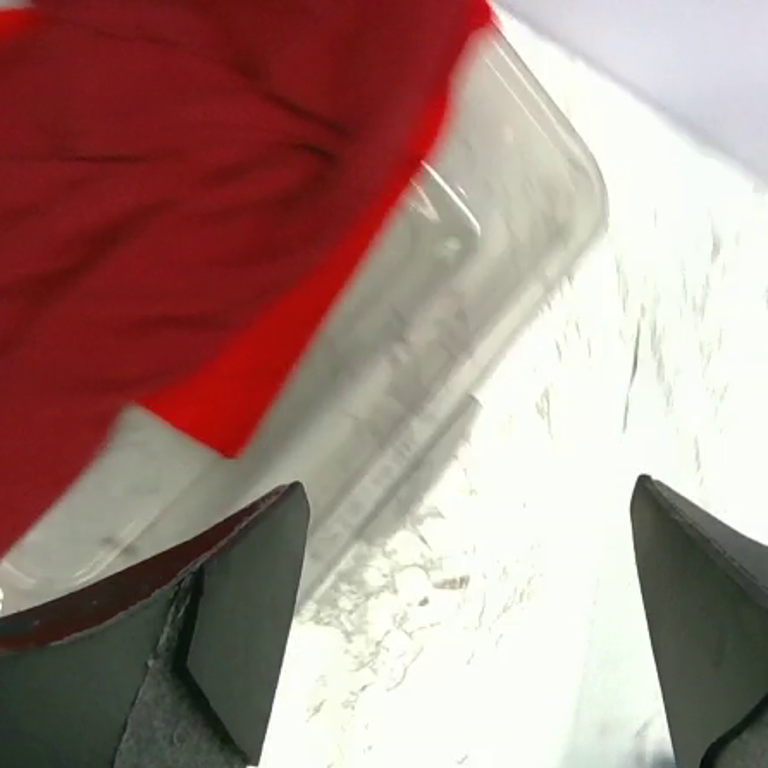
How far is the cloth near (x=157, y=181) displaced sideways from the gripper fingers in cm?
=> 14.4 to the left
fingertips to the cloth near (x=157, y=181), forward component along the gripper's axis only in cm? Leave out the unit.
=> 19.9
